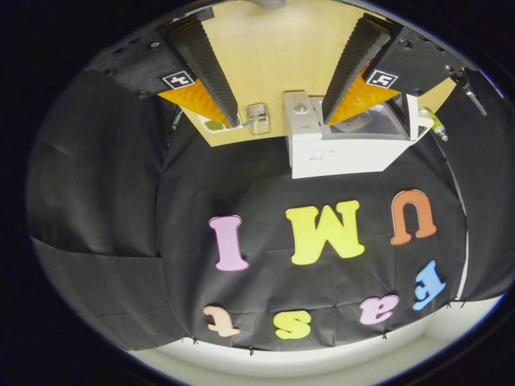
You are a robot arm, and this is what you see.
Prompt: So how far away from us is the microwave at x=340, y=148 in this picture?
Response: 46.0 cm

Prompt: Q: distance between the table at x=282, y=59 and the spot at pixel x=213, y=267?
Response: 96.7 cm

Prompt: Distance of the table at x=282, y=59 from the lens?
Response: 34.2 cm

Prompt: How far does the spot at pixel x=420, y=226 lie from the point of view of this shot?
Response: 53.1 cm

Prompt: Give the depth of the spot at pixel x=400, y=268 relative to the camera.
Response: 53.9 cm

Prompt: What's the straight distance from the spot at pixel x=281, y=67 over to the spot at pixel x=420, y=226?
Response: 96.4 cm

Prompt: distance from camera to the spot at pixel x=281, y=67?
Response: 37.3 cm

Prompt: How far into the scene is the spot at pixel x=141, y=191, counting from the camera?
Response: 76.5 cm

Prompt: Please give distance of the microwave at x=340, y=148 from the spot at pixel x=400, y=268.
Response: 72.6 cm

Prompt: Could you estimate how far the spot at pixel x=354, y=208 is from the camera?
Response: 71.8 cm

